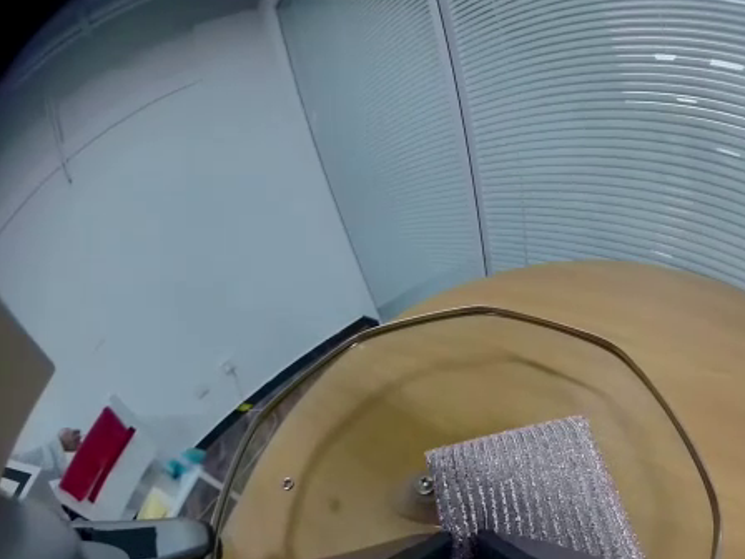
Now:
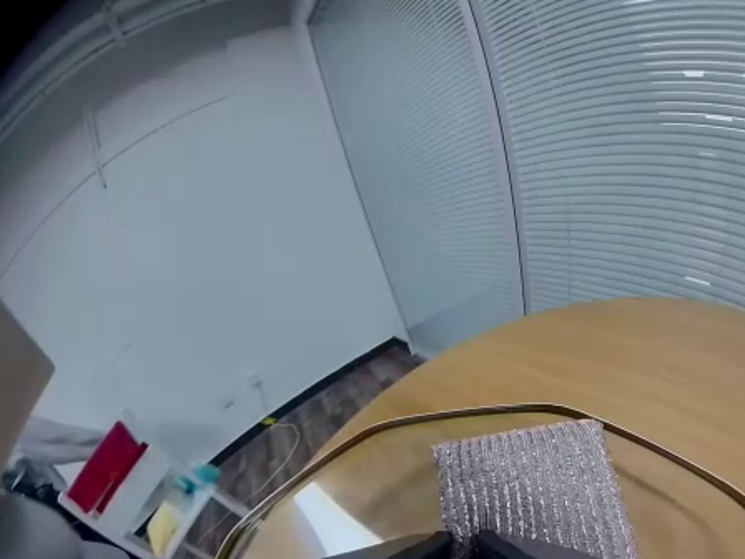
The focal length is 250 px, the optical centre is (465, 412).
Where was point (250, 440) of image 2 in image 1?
[228, 426]
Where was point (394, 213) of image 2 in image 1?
[363, 194]
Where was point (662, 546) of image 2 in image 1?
[575, 412]
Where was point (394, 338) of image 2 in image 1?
[365, 317]
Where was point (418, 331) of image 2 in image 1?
[387, 310]
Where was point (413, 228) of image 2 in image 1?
[381, 209]
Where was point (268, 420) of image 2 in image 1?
[244, 406]
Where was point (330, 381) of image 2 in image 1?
[302, 363]
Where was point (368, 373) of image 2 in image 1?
[340, 352]
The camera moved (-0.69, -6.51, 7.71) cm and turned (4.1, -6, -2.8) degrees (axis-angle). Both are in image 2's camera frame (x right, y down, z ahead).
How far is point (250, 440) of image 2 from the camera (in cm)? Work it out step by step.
Match in image 1: (228, 426)
Lens distortion: too large to triangulate
Depth ~ 150.1 cm
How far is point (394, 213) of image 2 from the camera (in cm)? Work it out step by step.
Match in image 1: (363, 194)
Lens distortion: too large to triangulate
Depth ~ 100.7 cm
